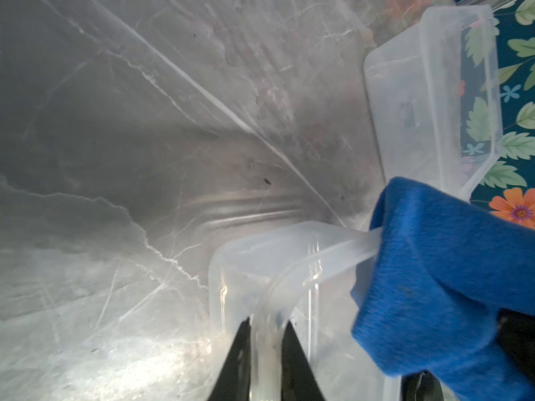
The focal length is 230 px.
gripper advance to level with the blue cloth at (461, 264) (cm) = 1.8
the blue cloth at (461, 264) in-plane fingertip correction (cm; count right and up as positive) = (8.8, 1.8)
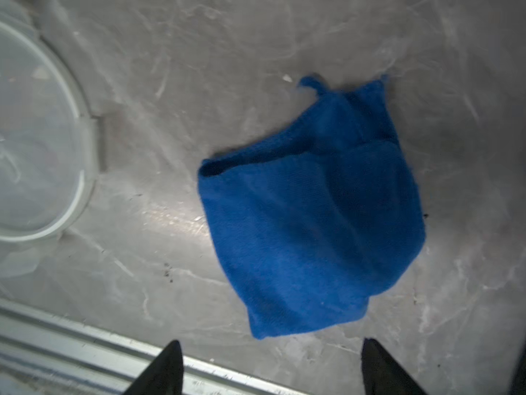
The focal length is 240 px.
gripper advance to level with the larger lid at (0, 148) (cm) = 12.9
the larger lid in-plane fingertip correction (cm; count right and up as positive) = (-21.0, 4.5)
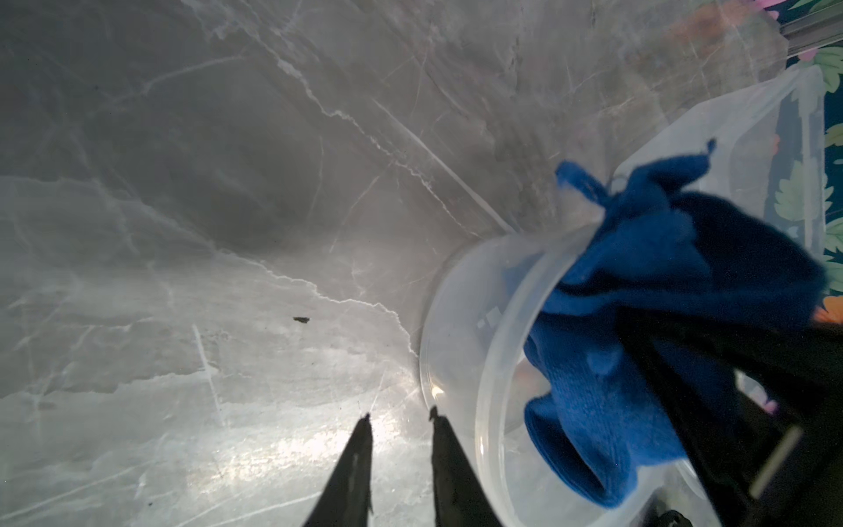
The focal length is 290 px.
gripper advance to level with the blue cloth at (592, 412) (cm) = 2.3
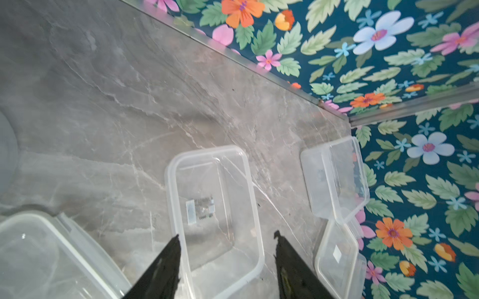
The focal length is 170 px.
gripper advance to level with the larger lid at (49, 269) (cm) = 4.2
